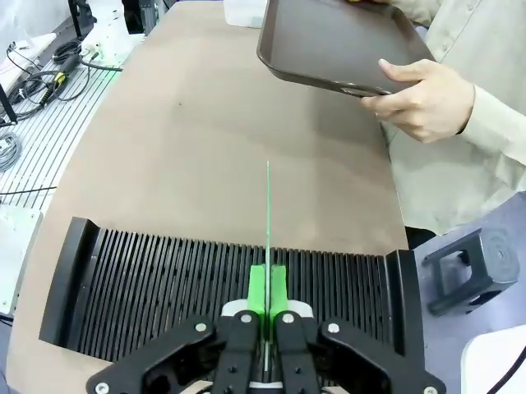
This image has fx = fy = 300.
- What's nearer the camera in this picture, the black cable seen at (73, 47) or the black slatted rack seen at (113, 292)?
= black slatted rack
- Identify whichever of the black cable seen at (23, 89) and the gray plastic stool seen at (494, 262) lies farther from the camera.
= gray plastic stool
